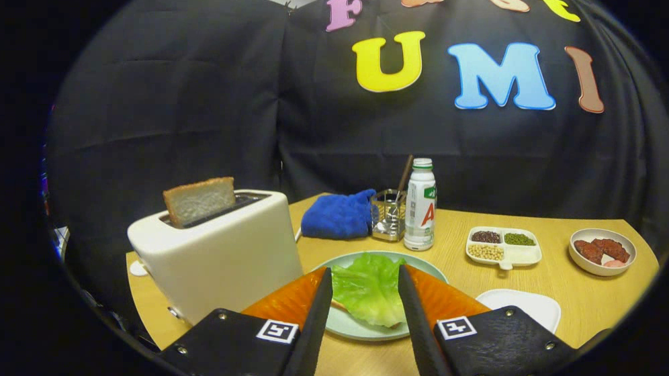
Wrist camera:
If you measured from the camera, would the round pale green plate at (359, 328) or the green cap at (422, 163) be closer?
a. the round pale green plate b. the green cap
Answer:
a.
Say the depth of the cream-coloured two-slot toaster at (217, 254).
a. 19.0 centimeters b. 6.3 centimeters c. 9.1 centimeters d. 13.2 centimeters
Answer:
a.
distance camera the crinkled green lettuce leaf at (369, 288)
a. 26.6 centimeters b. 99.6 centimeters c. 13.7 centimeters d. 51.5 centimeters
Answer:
a.
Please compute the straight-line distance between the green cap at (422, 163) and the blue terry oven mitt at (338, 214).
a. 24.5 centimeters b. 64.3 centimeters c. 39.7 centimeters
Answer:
a.
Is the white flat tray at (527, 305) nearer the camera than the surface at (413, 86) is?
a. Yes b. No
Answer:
a.
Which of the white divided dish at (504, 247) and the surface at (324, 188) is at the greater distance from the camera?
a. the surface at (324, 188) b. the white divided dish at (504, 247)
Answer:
a.
